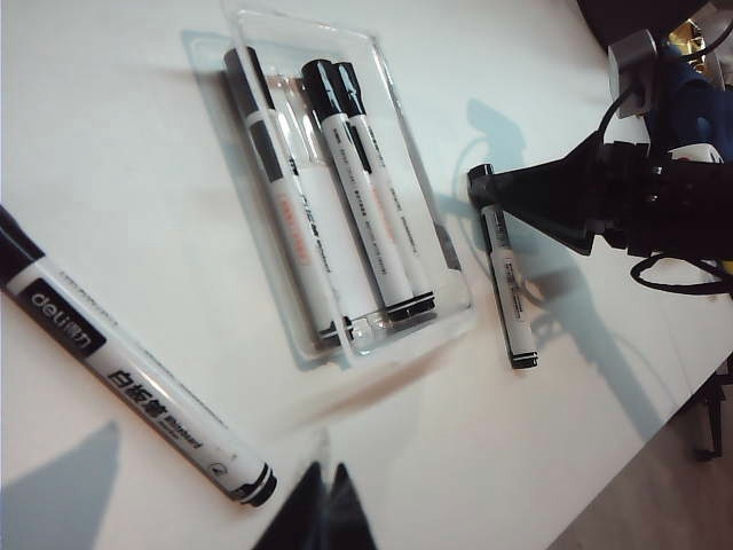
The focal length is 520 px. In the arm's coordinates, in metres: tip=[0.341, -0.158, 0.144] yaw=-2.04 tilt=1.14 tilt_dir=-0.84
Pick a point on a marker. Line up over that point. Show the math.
Marker: pixel (39, 287)
Spot straight below the gripper: (134, 515)
Error right in the picture ≈ -0.049 m
Error up in the picture ≈ 0.061 m
Picture right, in the arm's axes = (cos(yaw), sin(yaw)) = (cos(-2.04), sin(-2.04)) = (-0.452, -0.892)
Picture up, in the arm's axes = (-sin(yaw), cos(yaw)) = (0.892, -0.452)
Move = error right × picture right + error up × picture up = -0.049 × (-0.452, -0.892) + 0.061 × (0.892, -0.452) = (0.077, 0.016) m
New position = tip + move = (0.341, -0.158) + (0.077, 0.016) = (0.418, -0.142) m
Length of the move = √(0.077² + 0.016²) = 0.079 m
Lined up before moving (within 0.02 m)? 0.079 ≥ 0.02, so no
